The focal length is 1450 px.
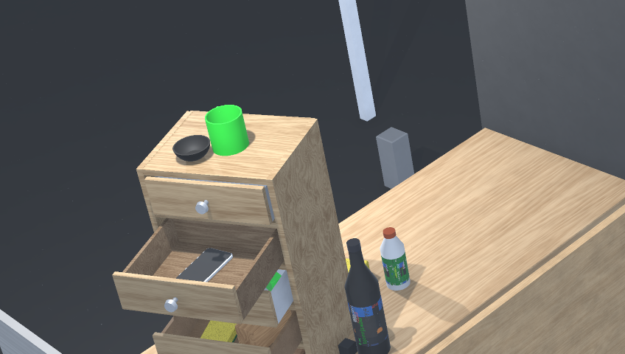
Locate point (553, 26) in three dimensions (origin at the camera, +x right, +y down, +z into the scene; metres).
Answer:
(0.606, -0.379, 3.646)

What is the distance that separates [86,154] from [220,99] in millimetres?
623

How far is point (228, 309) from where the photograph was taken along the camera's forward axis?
114.47 inches

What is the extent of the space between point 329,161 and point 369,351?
2.397 meters

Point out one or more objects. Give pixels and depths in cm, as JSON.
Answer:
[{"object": "block", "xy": [347, 346], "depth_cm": 329.6}, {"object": "bottle", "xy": [394, 261], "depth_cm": 344.6}]

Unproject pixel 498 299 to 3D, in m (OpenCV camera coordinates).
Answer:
(0.388, 0.256, 3.027)

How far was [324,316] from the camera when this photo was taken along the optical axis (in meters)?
3.239

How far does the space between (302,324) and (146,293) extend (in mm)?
370

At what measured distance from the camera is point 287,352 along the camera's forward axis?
313.3 centimetres

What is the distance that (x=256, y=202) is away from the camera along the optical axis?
2986mm

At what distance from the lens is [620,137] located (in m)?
3.655

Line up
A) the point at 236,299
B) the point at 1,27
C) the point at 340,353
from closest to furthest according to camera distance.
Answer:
1. the point at 236,299
2. the point at 340,353
3. the point at 1,27

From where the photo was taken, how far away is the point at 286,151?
9.961ft

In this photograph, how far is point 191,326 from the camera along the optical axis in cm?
329.0

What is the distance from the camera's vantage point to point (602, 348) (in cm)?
331.9

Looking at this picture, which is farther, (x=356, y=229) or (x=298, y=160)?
(x=356, y=229)

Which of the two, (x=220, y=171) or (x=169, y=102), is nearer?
(x=220, y=171)

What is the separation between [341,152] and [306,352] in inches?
99.69
